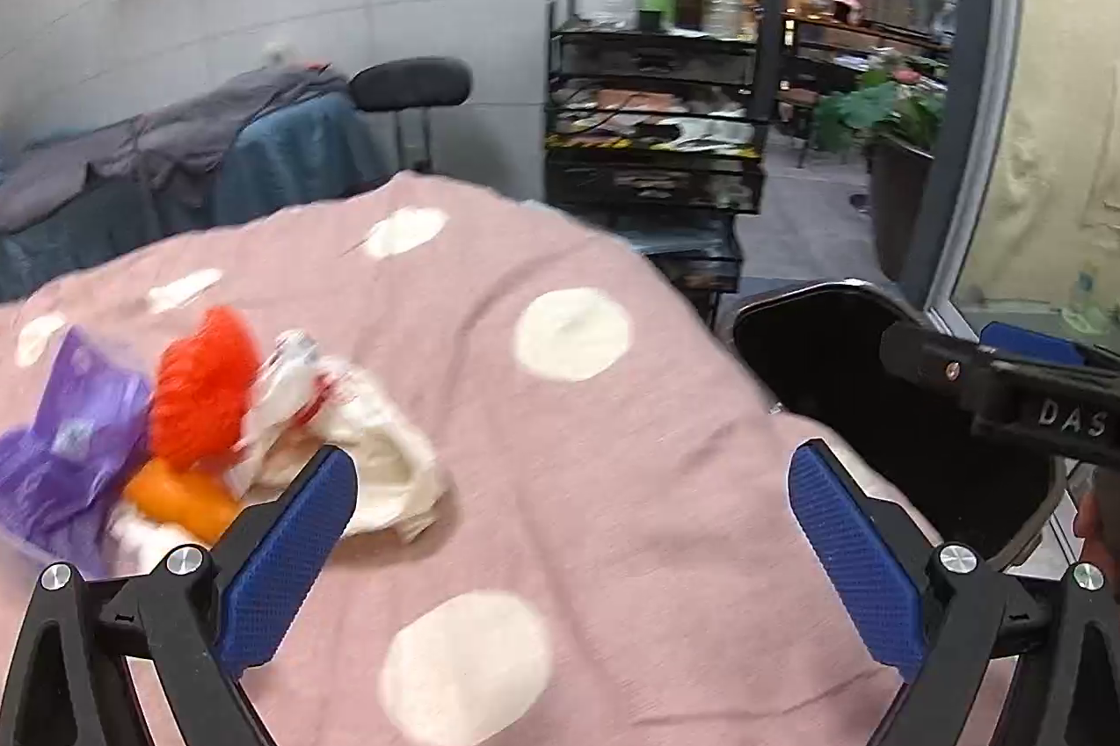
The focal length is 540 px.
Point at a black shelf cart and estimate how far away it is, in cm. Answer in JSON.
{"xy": [657, 134], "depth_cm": 73.9}
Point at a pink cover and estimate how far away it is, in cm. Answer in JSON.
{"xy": [710, 698], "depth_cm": 12.9}
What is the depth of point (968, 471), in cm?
36.3
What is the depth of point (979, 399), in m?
0.11
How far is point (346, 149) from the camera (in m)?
1.16
